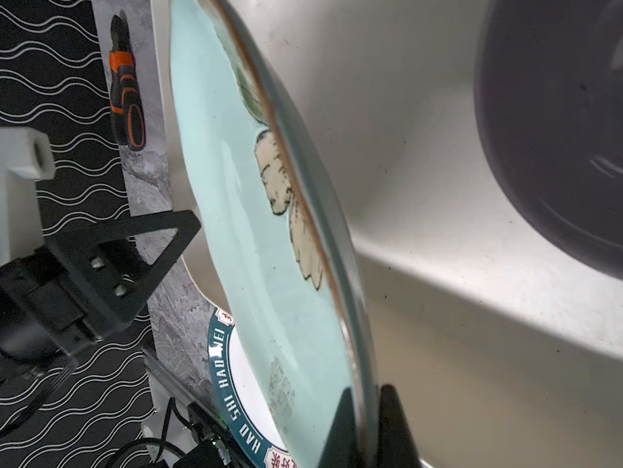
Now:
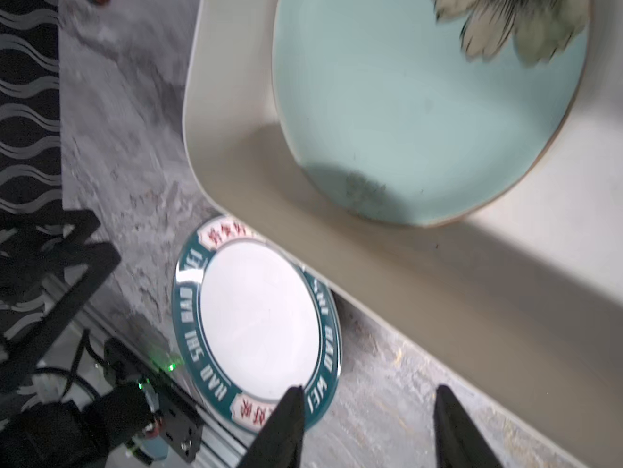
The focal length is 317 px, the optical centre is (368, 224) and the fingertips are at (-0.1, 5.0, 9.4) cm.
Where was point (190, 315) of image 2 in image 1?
[225, 382]
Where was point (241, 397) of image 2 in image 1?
[271, 449]
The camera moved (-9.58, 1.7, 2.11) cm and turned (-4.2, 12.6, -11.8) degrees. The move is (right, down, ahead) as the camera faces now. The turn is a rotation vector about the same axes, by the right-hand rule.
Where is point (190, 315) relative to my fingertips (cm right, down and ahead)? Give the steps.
Same point in image 1: (225, 382)
Lens distortion: small
Without the rotation = (225, 382) rotated by (4.2, -12.6, 11.8) degrees = (105, 331)
Disparity in x = 105 - 190 = -85 px
Pixels from centre = 105 - 368 = -263 px
Depth = (focal length * move right - pixels from centre * move ahead) / disparity = (317 * (-9.58) - (-263) * 2.11) / (-85) = (-3036.86 - (-554.93)) / (-85) = -2481.93 / (-85) = 29.2 cm
Right of the camera: about -16.4 cm
Down from the camera: about 7.9 cm
From the fingertips = (right, down, depth) - fingertips = (-16.4, 7.9, 29.2) - (-0.1, 5.0, 9.4) = (-16.3, 2.9, 19.8) cm
If I closed now, would that point be between the fingertips? no
